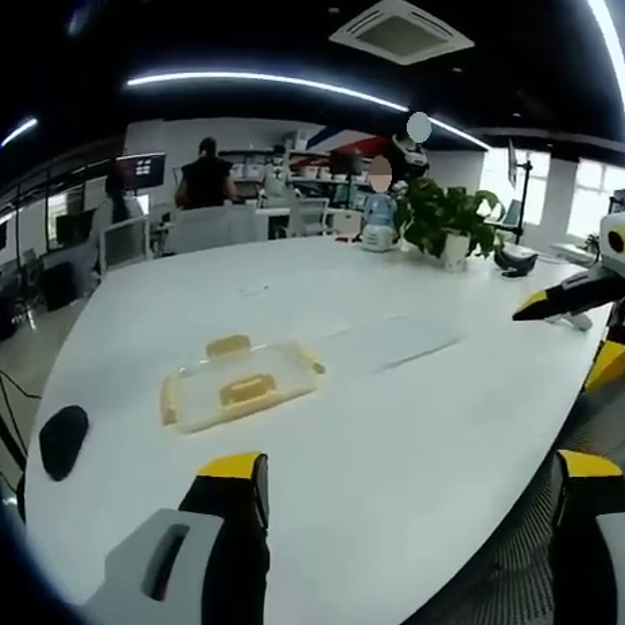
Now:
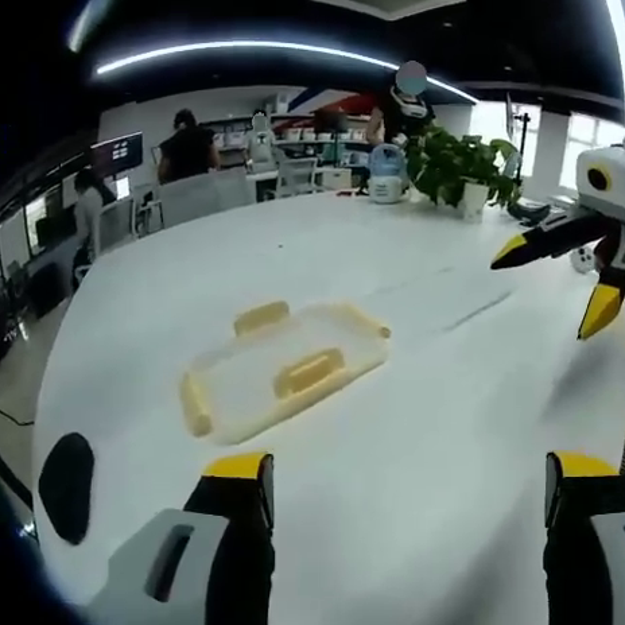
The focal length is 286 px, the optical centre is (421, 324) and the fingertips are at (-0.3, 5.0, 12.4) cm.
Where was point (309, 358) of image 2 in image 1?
[247, 379]
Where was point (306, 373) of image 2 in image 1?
[244, 390]
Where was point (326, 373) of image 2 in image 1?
[261, 393]
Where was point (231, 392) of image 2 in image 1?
[195, 397]
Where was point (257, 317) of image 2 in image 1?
[224, 345]
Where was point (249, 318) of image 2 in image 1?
[217, 345]
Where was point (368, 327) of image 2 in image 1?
[306, 362]
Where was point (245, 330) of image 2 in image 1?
[215, 353]
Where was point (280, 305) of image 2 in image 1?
[243, 338]
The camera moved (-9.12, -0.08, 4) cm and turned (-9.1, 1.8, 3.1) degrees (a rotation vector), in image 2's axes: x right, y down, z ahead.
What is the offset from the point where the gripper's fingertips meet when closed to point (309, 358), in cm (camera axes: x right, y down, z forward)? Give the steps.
In image 1: (247, 379)
Lens distortion: too large to triangulate
Depth by eye ≈ 19.5 cm
Right of the camera ≈ -8.2 cm
Down from the camera ≈ 2.5 cm
From the fingertips = (right, down, depth) − fingertips = (-8.2, 2.5, 19.5) − (-0.3, 5.0, 12.4) = (-7.9, -2.5, 7.1) cm
Is that point where the fingertips would close? no
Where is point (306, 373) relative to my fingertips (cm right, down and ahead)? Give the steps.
In image 1: (244, 390)
Lens distortion: too large to triangulate
Depth by eye ≈ 19.2 cm
Right of the camera ≈ -8.3 cm
Down from the camera ≈ 3.6 cm
From the fingertips = (right, down, depth) − fingertips = (-8.3, 3.6, 19.2) − (-0.3, 5.0, 12.4) = (-8.0, -1.4, 6.8) cm
Is that point where the fingertips would close? no
